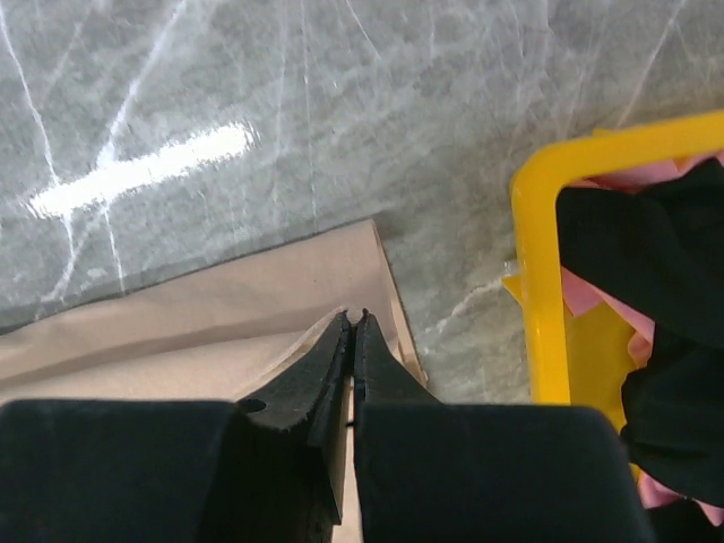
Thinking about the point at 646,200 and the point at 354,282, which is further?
the point at 354,282

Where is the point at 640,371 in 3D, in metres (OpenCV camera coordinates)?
(0.126, 0.048, 0.206)

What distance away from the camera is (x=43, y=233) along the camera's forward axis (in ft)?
0.694

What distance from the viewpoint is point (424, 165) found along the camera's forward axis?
0.204 m

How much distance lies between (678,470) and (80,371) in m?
0.297

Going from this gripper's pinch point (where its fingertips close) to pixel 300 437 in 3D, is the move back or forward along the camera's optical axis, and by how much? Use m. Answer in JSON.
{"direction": "back", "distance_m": 0.105}

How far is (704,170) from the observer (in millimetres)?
185

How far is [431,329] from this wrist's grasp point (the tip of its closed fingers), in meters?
0.091

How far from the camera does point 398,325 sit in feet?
0.749

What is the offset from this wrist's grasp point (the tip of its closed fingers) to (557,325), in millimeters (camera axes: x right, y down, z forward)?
(73, 2, 12)

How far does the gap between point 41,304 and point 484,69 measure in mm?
243

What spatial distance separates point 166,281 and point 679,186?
0.237 m

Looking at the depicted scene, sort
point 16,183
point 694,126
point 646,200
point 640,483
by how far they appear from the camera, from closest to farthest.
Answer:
point 694,126
point 646,200
point 16,183
point 640,483

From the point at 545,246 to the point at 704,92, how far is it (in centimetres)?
12.1

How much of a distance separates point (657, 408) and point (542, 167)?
135mm

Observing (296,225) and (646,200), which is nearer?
(646,200)

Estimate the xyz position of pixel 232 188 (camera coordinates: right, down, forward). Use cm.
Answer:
(-6.4, -3.8, 20.6)

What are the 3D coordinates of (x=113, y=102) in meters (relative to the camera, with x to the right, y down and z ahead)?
(-0.113, -0.073, 0.193)

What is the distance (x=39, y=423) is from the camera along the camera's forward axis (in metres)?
0.033

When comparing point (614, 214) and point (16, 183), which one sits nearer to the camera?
point (614, 214)

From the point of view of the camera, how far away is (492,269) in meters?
0.221

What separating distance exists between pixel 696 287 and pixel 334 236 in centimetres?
15.2

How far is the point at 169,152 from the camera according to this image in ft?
0.657

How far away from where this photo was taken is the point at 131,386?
229 mm

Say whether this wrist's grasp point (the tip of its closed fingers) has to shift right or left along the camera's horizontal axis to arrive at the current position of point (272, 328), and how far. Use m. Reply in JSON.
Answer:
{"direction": "left", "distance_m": 0.045}

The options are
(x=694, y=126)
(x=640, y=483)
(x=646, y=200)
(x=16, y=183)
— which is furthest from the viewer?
(x=640, y=483)

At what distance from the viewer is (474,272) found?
22.2 centimetres
